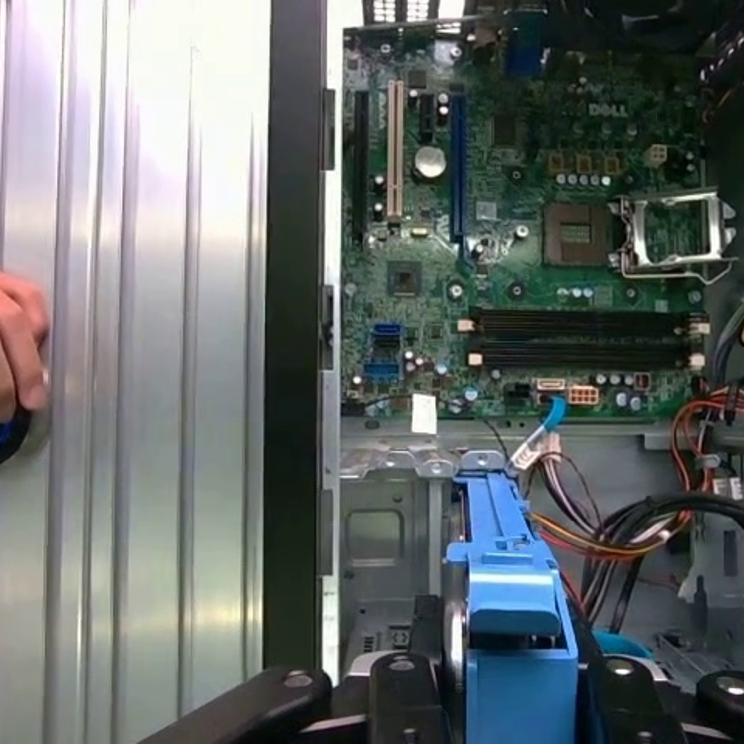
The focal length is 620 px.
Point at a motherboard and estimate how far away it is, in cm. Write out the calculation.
Position in the image: (490, 301)
Opposite edges: (523, 415), (527, 59)
Span in the image = √((527 − 523)² + (415 − 59)²) = 356 px
Actual span ≈ 23.1 cm
Distance from the camera = focal length × actual span / span in the image = 620 × 23.1 / 356 = 40.2 cm
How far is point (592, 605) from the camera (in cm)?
33.6
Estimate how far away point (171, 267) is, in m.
0.391
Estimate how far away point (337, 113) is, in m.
0.236
